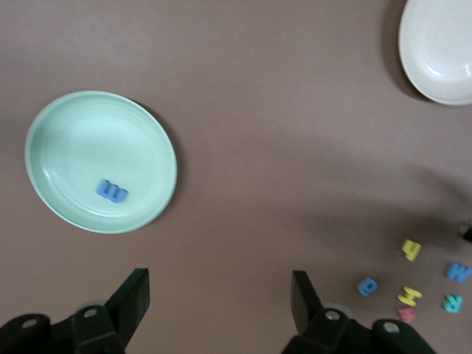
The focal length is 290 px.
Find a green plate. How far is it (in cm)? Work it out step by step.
Position in the image: (91, 138)
Endpoints: (46, 107), (155, 216)
Apparent size = sqrt((155 - 46)^2 + (216 - 107)^2) = 154 px
Physical size: about 20.0 cm
Distance from the camera = focal length * physical size / apparent size = 290 * 20.0 / 154 = 37.7 cm
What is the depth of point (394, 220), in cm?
48.4
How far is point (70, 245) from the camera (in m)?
0.447
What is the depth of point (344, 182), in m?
0.456
